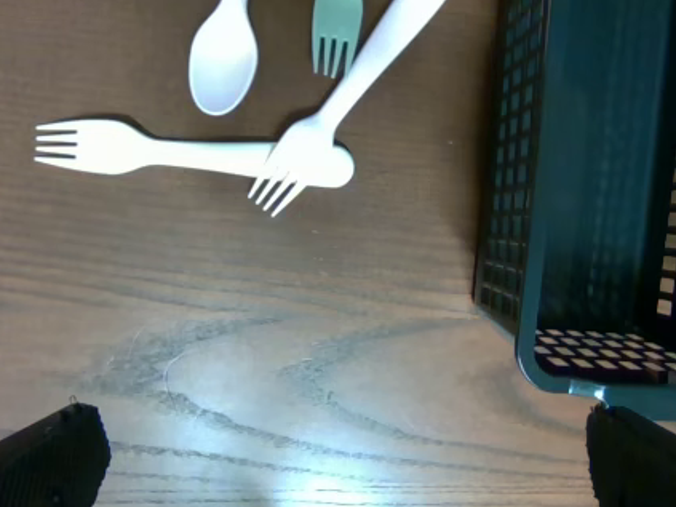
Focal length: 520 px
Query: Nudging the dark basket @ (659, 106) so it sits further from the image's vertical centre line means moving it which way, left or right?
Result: right
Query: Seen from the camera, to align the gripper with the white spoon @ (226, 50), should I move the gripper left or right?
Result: left
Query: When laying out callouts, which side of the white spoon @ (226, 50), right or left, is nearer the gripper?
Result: right
